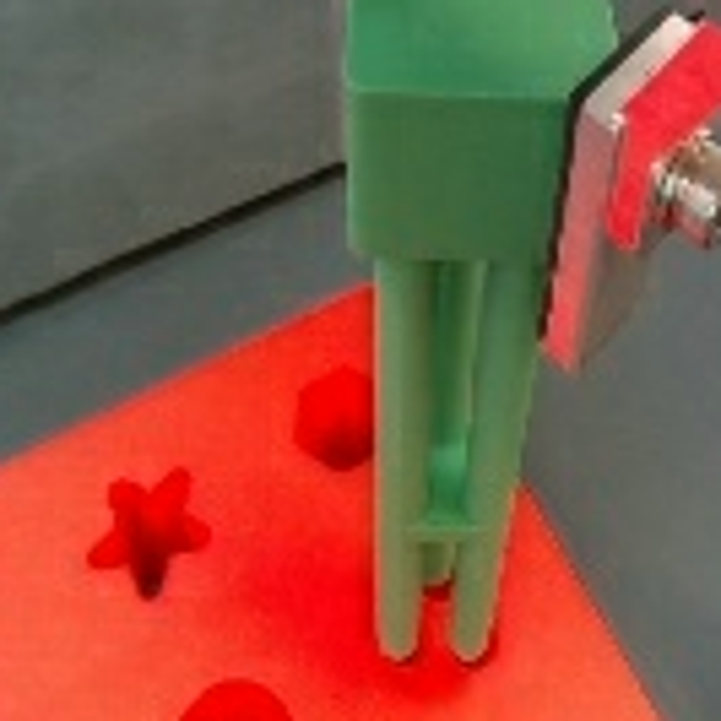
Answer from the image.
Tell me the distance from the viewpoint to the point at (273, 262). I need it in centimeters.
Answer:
40.7
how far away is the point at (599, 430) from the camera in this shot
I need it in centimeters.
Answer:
35.4
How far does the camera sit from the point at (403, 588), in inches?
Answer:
8.1
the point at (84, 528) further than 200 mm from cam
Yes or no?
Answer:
yes
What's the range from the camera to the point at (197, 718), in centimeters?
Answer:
25.4
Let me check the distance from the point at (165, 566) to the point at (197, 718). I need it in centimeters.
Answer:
6.2
